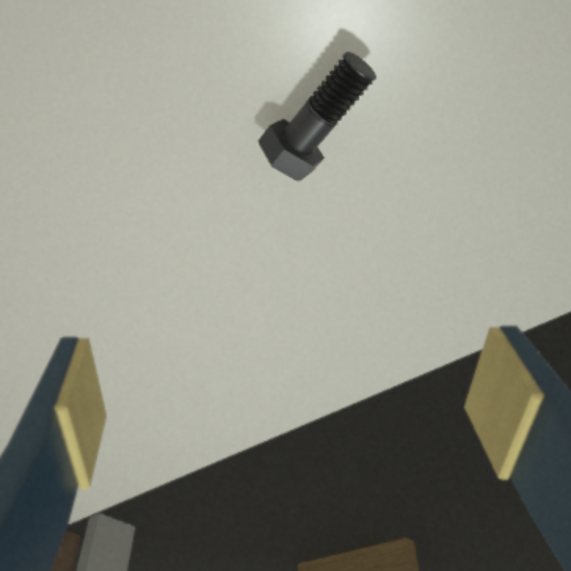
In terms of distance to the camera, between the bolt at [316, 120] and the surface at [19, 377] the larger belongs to the surface at [19, 377].
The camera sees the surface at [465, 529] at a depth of 238 cm.
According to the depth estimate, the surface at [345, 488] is 211 cm from the camera.
